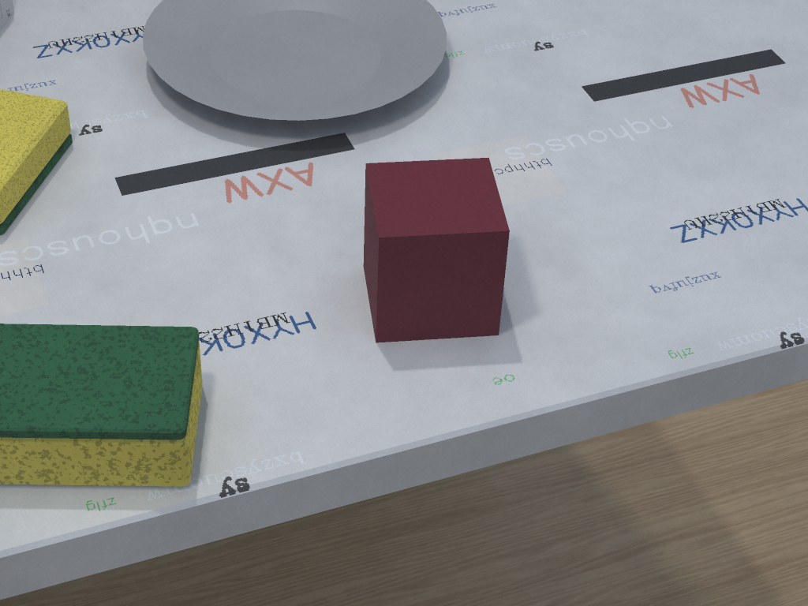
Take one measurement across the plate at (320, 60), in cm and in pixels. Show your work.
Real size ≈ 16.9 cm
Edges: (147, 60), (442, 60)
Size in pixels = 442 − 147 = 295 px
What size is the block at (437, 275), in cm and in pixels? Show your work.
Real size ≈ 8.5 cm
Edges: (432, 160), (440, 339)
Size in pixels = √((440 − 432)² + (339 − 160)²) = 179 px
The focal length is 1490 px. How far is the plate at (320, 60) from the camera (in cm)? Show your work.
Depth = focal length × real size ÷ size in pixels = 1490 × 16.9 ÷ 295 = 85.4 cm
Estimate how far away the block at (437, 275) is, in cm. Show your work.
Depth = focal length × real size ÷ size in pixels = 1490 × 8.5 ÷ 179 = 70.8 cm
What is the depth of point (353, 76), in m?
0.88
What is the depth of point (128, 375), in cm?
63.7
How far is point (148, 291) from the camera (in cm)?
73.3
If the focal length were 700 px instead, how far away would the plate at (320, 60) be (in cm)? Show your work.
Depth = focal length × real size ÷ size in pixels = 700 × 16.9 ÷ 295 = 40.1 cm
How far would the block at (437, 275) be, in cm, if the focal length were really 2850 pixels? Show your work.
Depth = focal length × real size ÷ size in pixels = 2850 × 8.5 ÷ 179 = 135.3 cm
